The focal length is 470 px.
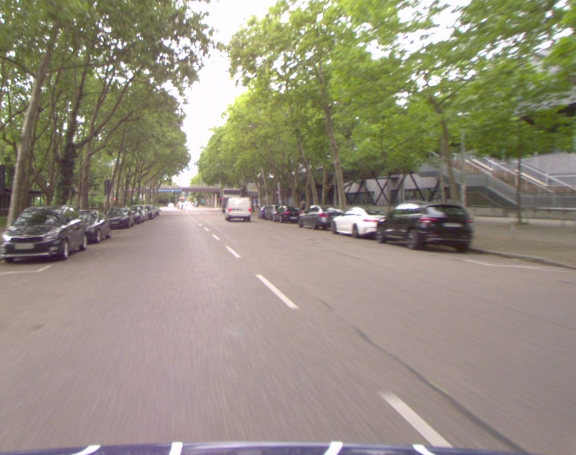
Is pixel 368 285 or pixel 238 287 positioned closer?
pixel 238 287

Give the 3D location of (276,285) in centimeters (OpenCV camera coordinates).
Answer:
(-32, 107, 898)

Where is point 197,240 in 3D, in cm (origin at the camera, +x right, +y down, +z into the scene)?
(-360, 52, 1774)

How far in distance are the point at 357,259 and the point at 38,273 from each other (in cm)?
831

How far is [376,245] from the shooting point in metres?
17.8

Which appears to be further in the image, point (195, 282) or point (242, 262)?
point (242, 262)

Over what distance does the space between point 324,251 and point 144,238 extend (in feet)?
30.8

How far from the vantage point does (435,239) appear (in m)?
16.2

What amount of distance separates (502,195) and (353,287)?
116 ft

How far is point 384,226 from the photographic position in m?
19.3

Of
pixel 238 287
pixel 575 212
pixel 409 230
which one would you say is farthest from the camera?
pixel 575 212

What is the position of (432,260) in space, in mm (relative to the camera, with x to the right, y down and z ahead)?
(3542, 848, 13684)

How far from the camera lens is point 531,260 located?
1493 centimetres

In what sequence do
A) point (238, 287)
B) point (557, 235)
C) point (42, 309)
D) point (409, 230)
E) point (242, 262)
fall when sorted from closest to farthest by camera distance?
point (42, 309) < point (238, 287) < point (242, 262) < point (409, 230) < point (557, 235)

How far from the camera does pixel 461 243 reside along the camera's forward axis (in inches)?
653

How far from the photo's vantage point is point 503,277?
11.2 metres

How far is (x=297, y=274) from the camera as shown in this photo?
10.4 m

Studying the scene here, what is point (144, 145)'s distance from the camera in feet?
136

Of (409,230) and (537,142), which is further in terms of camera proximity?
(537,142)

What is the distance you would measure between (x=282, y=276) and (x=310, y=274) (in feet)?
2.25

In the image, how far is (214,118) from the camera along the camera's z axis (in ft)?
237

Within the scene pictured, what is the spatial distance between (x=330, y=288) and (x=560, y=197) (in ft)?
104

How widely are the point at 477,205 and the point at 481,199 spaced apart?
356 cm
